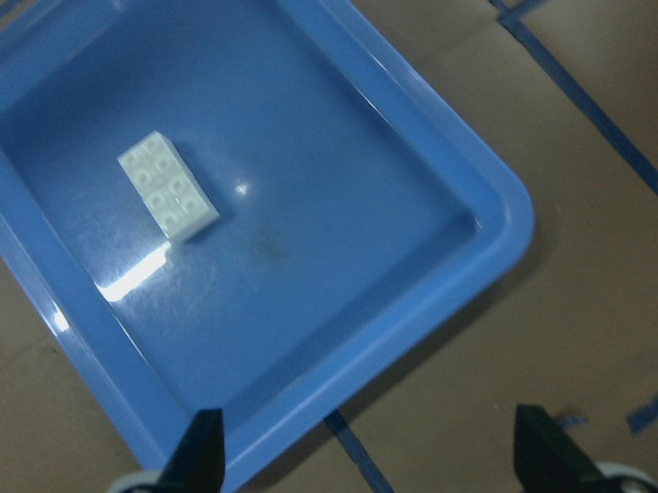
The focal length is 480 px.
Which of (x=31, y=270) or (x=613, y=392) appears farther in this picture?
(x=31, y=270)

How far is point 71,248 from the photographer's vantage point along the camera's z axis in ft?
1.07

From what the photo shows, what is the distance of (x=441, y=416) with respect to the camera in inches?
10.94

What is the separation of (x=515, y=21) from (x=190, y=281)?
26.9cm

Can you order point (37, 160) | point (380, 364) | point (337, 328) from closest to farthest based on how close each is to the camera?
point (380, 364) → point (337, 328) → point (37, 160)

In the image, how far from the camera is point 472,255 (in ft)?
0.89

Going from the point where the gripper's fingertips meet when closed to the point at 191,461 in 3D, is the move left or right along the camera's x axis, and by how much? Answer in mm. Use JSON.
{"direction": "left", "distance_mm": 45}

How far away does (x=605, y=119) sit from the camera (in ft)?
0.95

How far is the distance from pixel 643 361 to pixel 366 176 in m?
0.19

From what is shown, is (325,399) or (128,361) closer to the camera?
(325,399)

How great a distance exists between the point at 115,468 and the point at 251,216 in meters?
0.18

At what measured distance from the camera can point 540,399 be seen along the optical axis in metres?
0.27

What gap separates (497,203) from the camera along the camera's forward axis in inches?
10.38

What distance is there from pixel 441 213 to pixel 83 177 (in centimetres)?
24.4

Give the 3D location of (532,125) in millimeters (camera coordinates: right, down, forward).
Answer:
(124, -75, 295)

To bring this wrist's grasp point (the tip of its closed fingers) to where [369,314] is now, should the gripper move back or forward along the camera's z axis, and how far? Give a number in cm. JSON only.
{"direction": "forward", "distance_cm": 13.2}

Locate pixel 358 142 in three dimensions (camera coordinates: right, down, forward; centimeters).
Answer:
(1.7, -6.7, 30.8)

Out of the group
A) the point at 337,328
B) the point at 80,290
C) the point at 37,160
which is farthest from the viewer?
the point at 37,160

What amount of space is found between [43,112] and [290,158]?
18.8 cm

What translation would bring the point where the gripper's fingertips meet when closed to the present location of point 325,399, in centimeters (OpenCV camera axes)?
(-1.5, 2.5, 9.9)

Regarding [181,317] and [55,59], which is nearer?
[181,317]

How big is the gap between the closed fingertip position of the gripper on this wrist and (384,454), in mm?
137

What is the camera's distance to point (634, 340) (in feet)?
0.88

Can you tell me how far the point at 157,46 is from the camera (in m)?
0.34

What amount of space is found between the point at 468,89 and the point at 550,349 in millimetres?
167

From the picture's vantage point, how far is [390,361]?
25.9 centimetres

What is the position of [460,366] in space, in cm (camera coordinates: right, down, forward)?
(7.6, 7.0, 28.0)
